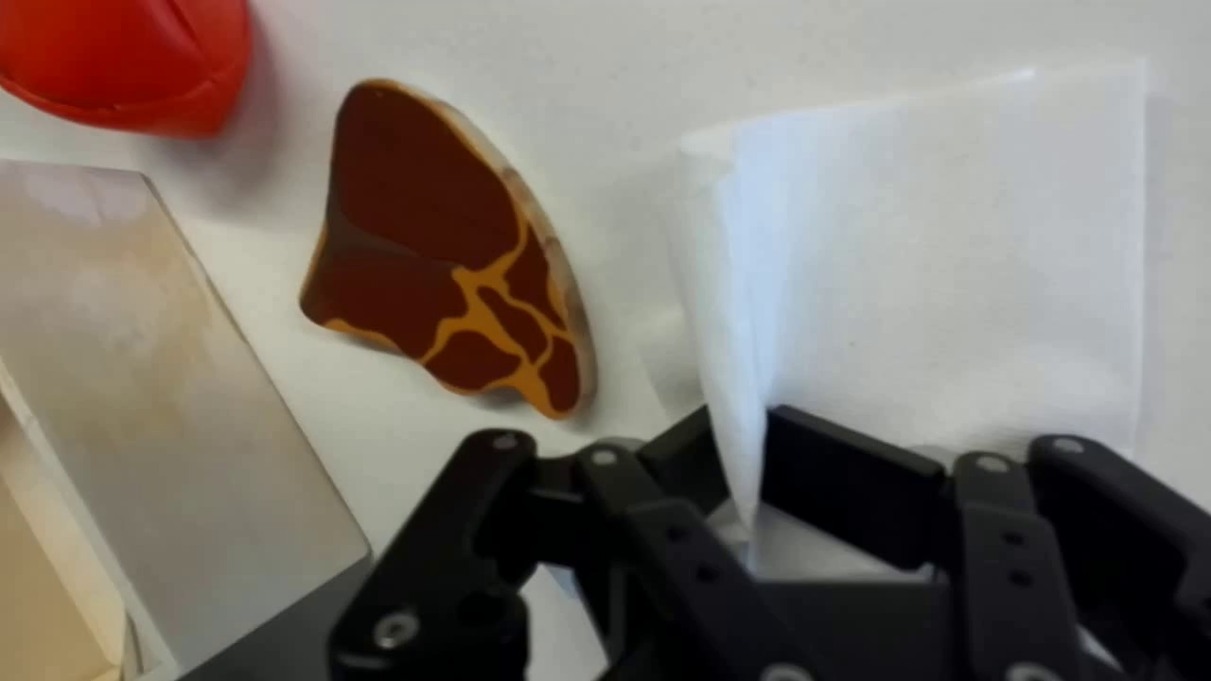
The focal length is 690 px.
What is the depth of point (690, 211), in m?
0.148
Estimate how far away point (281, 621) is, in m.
0.203
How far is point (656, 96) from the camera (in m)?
0.152
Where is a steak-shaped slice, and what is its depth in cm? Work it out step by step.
Location: (439, 277)
Endpoints: (329, 187), (583, 313)
Apparent size = √((583 - 329)² + (313 - 187)²) = 284 px
True size ≈ 7.1 cm
Depth = focal length · true size / apparent size = 690 · 7.1 / 284 = 17.2 cm
